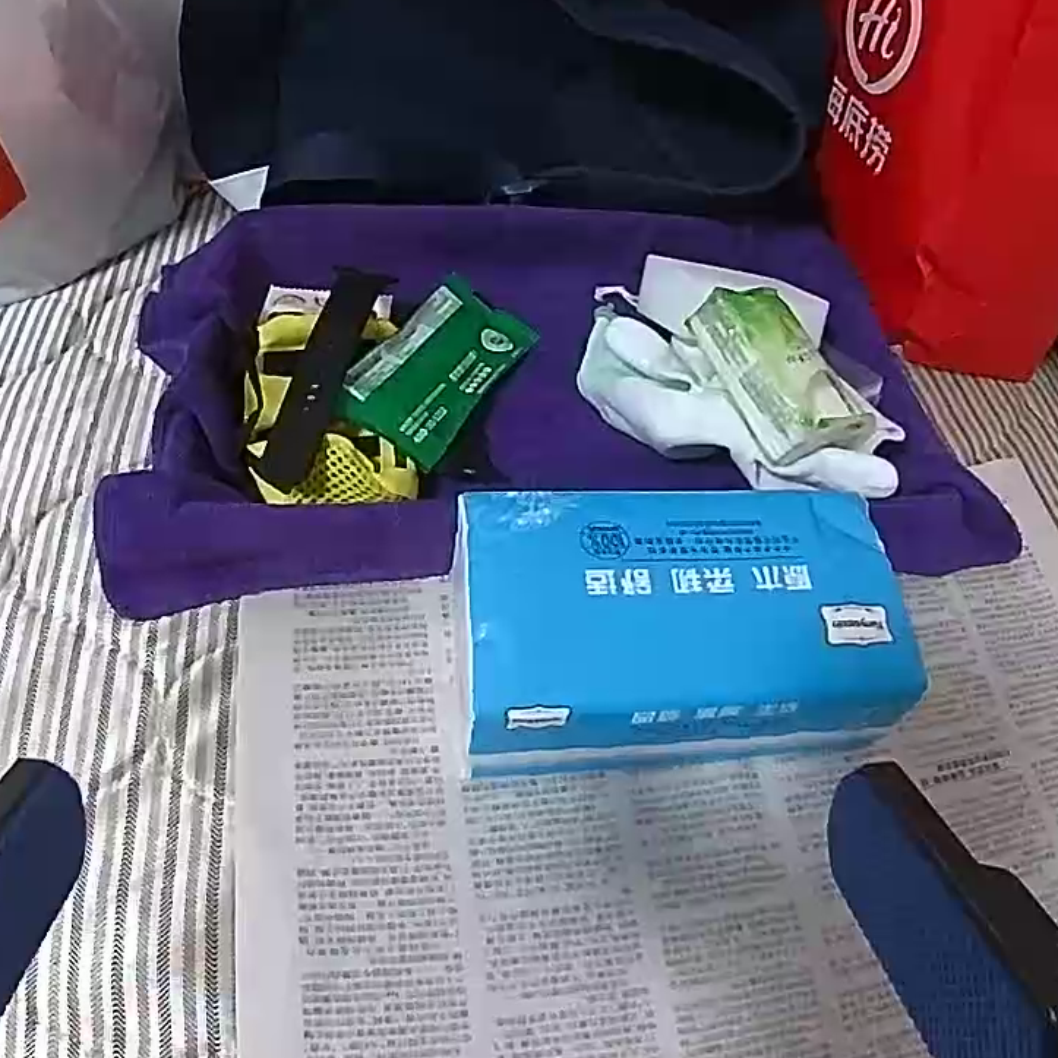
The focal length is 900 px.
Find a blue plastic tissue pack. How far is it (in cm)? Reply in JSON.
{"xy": [679, 613], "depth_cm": 27.8}
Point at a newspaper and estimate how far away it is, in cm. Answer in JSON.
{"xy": [621, 972], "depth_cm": 25.8}
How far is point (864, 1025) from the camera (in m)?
0.241
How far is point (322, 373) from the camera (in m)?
0.364
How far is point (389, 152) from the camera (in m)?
0.442
